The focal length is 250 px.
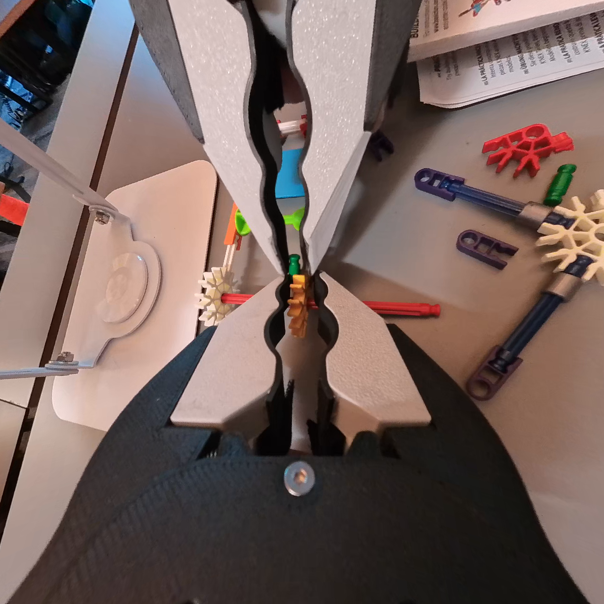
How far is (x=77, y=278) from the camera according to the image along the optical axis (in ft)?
0.884

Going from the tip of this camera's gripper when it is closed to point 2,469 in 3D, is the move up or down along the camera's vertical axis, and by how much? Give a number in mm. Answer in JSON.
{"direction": "down", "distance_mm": 179}

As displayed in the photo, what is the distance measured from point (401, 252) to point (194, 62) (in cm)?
11.7

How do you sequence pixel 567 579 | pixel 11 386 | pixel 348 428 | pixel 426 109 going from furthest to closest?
pixel 11 386 > pixel 426 109 > pixel 348 428 > pixel 567 579

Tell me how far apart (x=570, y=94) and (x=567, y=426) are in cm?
15.0

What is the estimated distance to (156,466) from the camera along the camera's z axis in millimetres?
54

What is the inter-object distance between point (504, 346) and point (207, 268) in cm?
18.5

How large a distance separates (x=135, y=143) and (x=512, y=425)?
1.298 ft

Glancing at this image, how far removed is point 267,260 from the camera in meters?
0.172

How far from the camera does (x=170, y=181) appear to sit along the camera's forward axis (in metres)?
0.234

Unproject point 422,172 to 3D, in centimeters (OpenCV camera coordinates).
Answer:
(6.5, -7.0, 13.7)

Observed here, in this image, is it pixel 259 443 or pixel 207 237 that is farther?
pixel 207 237

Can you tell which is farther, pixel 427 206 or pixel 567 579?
pixel 427 206

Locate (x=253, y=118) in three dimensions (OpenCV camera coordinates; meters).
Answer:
(-0.018, -0.069, 0.095)

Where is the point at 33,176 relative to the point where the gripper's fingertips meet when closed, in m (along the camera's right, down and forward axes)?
(-3.035, -1.402, 2.713)

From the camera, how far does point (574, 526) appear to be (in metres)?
0.090

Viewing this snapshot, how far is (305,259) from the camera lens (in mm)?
121

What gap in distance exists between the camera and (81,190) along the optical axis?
0.669 feet

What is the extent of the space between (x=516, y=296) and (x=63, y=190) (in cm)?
48.5

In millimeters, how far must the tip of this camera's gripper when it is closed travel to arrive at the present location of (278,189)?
69

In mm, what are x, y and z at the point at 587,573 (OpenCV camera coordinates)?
(98, 93, 87)

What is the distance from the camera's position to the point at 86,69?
393 millimetres

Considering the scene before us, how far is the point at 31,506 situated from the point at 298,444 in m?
0.261

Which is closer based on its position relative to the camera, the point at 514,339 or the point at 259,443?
the point at 514,339

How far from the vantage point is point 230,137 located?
0.096 metres

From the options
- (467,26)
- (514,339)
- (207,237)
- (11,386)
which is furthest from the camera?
(11,386)

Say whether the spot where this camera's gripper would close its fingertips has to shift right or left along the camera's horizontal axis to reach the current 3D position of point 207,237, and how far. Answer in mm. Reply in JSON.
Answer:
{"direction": "left", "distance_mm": 73}
